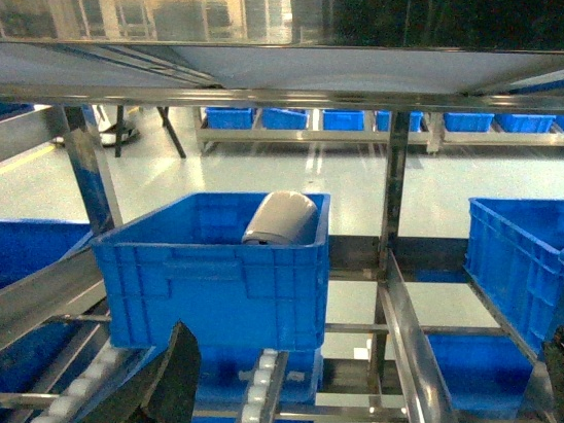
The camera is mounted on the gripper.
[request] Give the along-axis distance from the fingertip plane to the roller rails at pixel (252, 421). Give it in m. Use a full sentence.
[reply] Along the gripper's pointing direction, the roller rails at pixel (252, 421) lies ahead of the fingertips by 0.241 metres.
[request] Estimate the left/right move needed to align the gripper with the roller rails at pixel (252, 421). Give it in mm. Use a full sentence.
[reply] Lining my fingers up with the roller rails at pixel (252, 421) takes a sideways move of 110 millimetres left.
